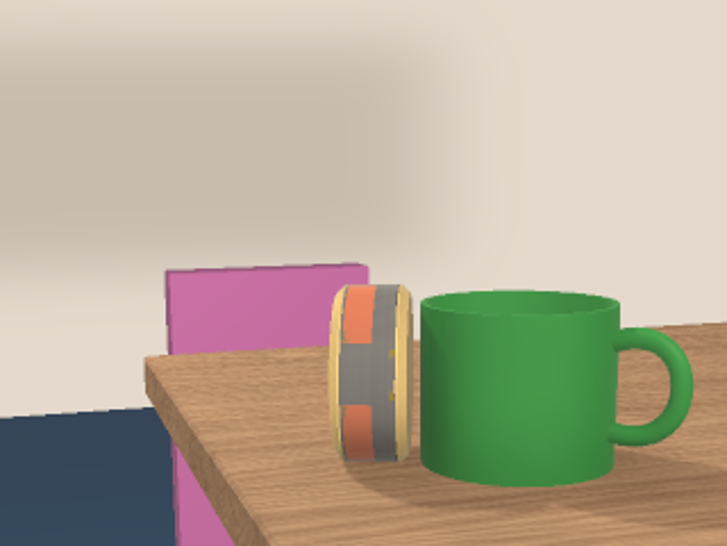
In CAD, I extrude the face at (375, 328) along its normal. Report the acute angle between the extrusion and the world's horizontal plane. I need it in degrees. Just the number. 39
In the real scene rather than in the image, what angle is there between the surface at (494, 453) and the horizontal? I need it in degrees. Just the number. 89
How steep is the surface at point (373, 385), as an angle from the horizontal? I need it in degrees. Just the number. 86
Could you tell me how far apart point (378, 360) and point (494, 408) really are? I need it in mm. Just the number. 55
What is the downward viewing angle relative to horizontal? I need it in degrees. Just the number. 6
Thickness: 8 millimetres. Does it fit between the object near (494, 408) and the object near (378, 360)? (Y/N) N
